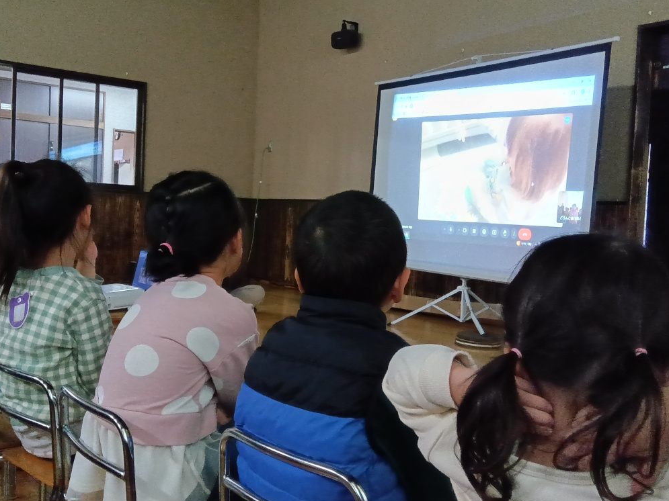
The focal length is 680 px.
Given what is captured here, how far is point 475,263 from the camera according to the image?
352 centimetres

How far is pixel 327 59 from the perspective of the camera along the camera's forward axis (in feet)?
17.5

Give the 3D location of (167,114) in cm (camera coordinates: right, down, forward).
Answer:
(-143, -116, 566)

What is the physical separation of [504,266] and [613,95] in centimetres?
107

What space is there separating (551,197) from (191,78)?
11.9ft

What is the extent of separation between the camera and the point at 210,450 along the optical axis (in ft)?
4.76

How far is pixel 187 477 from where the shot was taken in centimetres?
138

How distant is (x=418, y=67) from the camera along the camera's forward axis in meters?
4.58

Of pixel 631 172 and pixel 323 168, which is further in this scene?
pixel 323 168

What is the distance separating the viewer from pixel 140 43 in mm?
5454

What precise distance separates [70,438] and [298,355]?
0.57 m

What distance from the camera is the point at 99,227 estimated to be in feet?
17.7

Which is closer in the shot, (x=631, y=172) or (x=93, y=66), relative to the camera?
(x=631, y=172)

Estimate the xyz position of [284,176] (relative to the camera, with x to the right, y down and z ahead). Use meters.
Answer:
(-0.43, -0.64, 5.84)

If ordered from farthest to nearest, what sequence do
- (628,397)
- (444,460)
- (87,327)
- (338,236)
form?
(87,327) → (338,236) → (444,460) → (628,397)

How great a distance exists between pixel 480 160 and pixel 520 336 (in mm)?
2839

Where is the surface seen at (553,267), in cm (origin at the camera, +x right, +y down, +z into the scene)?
(24, 2, 76)

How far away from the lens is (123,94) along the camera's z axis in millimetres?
5494

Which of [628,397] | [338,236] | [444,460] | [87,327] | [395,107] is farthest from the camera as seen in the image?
[395,107]

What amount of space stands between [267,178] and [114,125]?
1.39 meters

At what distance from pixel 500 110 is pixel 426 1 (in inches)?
57.5

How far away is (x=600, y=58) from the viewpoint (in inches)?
121
